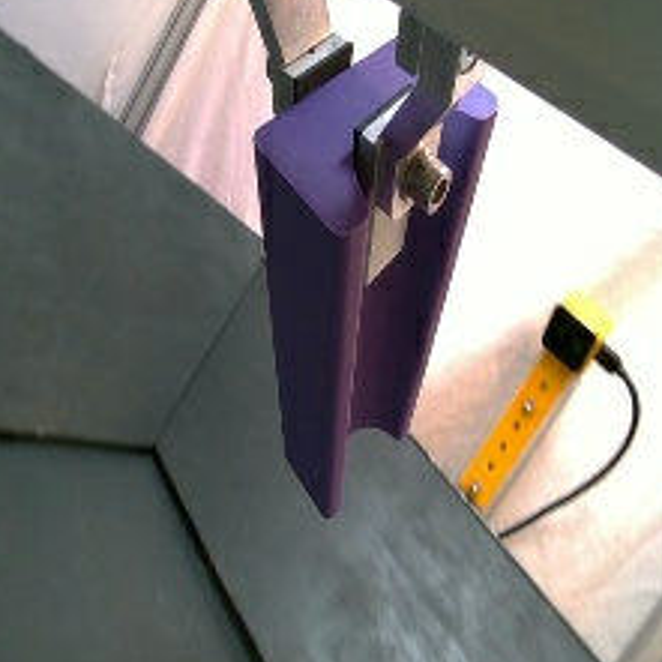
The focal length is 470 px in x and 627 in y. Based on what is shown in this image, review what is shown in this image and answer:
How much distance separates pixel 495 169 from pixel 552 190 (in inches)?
2.66

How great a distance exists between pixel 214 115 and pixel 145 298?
456mm

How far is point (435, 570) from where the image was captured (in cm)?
38.5

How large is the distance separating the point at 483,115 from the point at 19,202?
12.63 inches

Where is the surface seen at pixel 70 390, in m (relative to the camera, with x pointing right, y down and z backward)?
(-0.197, 0.034, -0.345)

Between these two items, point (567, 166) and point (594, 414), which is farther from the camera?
point (567, 166)

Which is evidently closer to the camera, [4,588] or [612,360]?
[4,588]

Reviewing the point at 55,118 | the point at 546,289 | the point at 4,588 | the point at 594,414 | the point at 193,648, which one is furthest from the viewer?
the point at 546,289

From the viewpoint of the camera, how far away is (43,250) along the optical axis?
331 millimetres

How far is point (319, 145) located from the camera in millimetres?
127

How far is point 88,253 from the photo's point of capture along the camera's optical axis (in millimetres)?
363

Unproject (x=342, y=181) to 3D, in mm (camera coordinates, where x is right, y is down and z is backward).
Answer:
(3, -30, -123)

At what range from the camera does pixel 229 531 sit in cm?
37.9

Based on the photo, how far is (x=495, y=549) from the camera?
402 millimetres

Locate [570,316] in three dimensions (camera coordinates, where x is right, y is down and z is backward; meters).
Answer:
(0.216, -0.010, -0.431)

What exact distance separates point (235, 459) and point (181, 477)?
47 mm

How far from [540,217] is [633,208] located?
89 millimetres

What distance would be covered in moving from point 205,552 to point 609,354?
1.219 feet

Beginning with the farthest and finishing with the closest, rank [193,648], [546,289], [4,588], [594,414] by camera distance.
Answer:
[546,289], [594,414], [193,648], [4,588]

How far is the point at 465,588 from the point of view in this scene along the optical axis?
38.0cm

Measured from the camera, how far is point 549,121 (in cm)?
56.1

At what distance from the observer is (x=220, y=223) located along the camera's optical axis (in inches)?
20.07

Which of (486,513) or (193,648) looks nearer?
(193,648)
